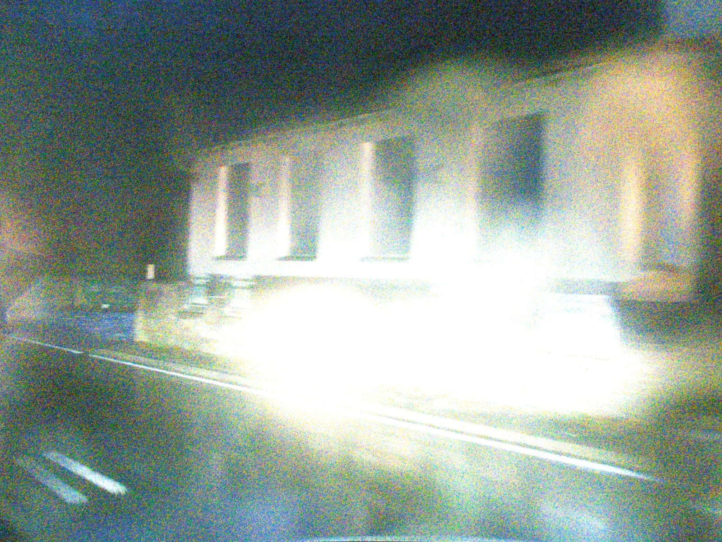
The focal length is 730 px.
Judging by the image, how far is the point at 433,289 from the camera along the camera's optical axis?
35.0ft

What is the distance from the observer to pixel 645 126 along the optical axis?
849 centimetres

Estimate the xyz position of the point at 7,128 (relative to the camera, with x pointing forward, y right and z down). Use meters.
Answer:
(34.65, -16.74, -6.42)

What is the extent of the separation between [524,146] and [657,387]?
13.2ft

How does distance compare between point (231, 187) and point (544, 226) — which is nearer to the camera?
point (544, 226)

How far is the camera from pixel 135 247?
3028cm

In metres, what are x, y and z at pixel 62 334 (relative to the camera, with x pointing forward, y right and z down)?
(18.53, -7.57, 1.52)

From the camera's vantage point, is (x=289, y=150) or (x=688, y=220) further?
(x=289, y=150)

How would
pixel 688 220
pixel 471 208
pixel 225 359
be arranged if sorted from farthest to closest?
pixel 225 359 → pixel 471 208 → pixel 688 220

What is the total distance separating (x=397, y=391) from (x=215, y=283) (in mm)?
5153

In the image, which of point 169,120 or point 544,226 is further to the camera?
point 169,120

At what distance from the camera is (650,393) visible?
679cm

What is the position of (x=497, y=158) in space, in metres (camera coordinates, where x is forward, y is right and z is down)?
(10.13, 1.91, -1.50)

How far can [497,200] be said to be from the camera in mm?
10088

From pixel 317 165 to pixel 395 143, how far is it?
212cm

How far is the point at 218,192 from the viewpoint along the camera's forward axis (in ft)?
50.9

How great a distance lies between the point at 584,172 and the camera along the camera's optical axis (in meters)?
8.83

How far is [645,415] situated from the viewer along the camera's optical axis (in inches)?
268

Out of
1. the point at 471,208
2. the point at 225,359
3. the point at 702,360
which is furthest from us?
the point at 225,359

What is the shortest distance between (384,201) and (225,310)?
3.40 meters

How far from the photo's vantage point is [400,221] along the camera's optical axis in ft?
37.8

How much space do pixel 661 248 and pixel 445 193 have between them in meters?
3.01

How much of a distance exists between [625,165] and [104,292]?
24.5m
